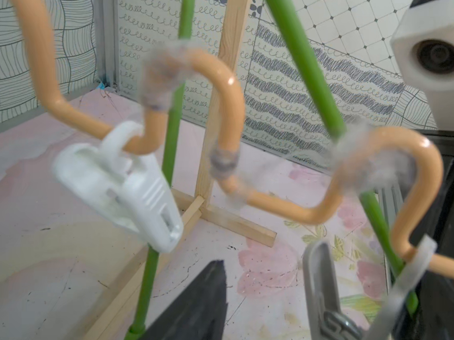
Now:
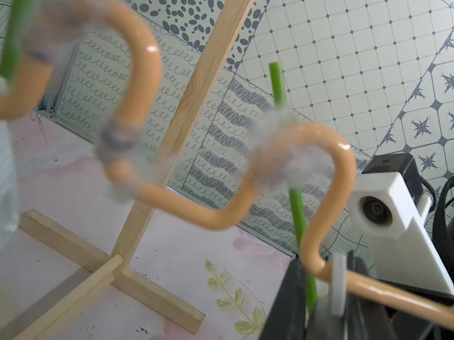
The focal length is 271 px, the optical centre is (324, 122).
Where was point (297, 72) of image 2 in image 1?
[320, 5]
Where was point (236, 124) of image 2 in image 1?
[271, 69]
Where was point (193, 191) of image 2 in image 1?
[246, 136]
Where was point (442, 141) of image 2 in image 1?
out of view
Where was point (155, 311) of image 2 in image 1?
[238, 233]
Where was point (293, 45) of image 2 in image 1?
out of view
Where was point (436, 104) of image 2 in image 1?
out of view
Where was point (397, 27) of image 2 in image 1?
out of view
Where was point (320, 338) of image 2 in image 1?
on the gripper
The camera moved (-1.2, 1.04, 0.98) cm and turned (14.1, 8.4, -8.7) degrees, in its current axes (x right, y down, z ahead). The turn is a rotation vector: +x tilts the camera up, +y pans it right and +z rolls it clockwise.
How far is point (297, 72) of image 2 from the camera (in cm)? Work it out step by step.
Same point in image 1: (320, 5)
Lens distortion: small, but non-square pixels can throw off triangulation
Depth ≈ 58.9 cm
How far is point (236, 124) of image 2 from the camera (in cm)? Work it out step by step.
Same point in image 1: (271, 69)
Lens distortion: small
Without the rotation = (271, 69) rotated by (-14.1, -8.4, 8.7) degrees = (234, 125)
Disparity in x = 234 − 236 = -2 px, too small to triangulate
Depth ≈ 62.0 cm
